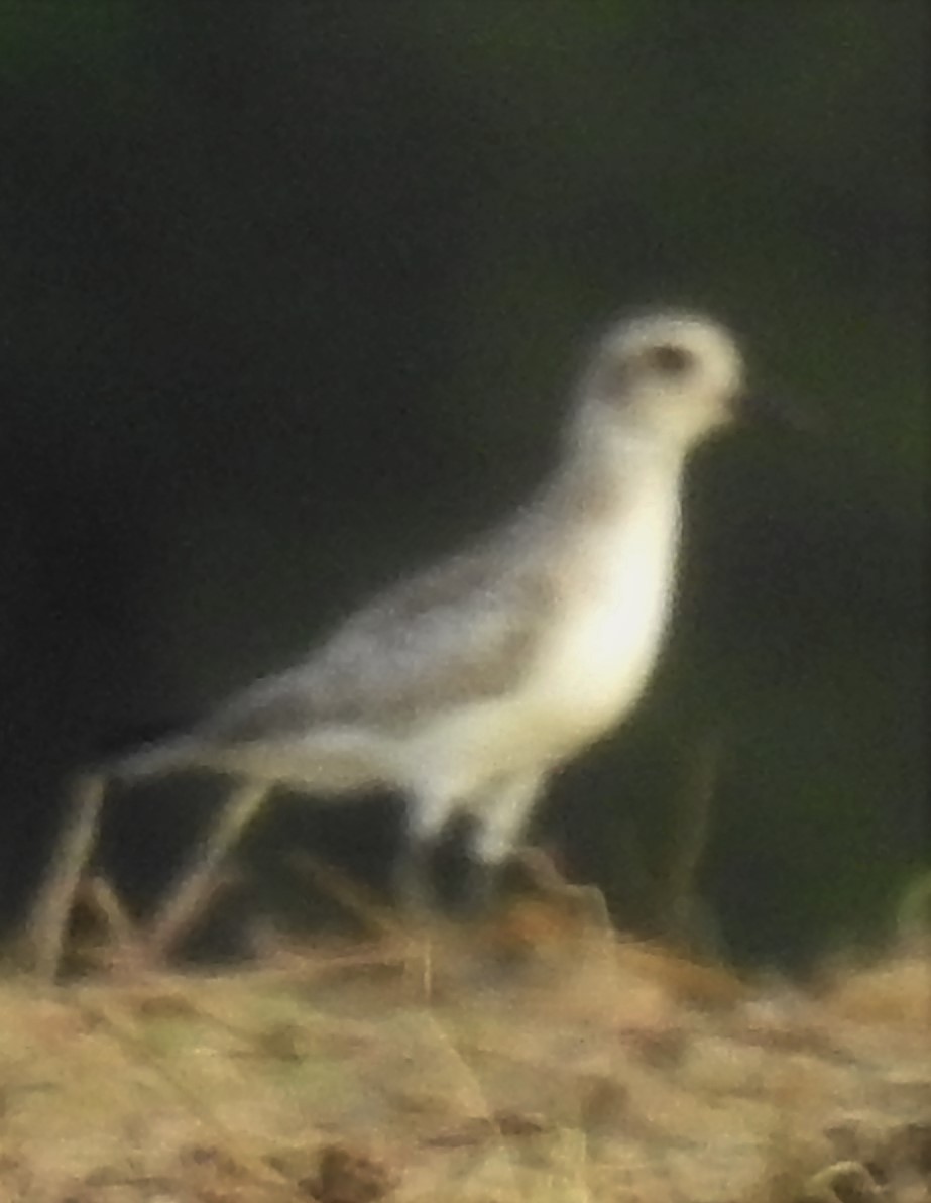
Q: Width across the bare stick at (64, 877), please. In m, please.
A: 0.010 m
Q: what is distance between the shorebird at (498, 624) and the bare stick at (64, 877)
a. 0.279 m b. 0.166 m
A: b
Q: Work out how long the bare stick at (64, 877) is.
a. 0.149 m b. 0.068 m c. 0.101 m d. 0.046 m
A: b
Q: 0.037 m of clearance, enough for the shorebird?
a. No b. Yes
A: a
